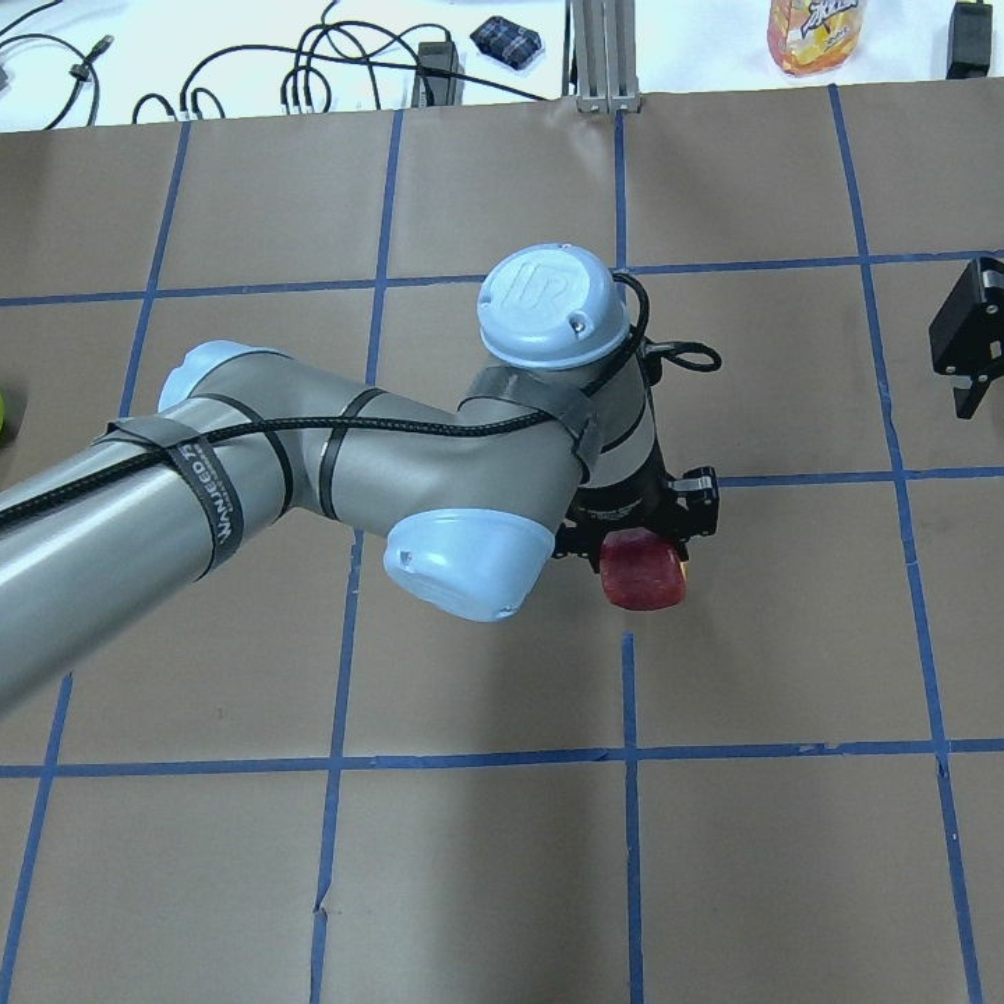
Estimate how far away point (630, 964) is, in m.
0.718
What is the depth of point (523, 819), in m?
0.769
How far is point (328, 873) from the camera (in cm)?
75.8
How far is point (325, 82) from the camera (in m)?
1.183
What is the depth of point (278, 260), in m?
1.011
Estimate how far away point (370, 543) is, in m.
0.873
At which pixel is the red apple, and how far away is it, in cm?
(640, 569), 75.3 cm
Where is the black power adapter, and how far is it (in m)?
(969, 25), 1.178 m
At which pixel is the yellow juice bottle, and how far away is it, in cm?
(805, 36), 114.7 cm
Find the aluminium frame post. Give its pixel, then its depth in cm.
(603, 32), 97.2 cm
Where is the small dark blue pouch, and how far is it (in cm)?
(515, 45), 120.2 cm
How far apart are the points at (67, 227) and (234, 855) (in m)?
0.698
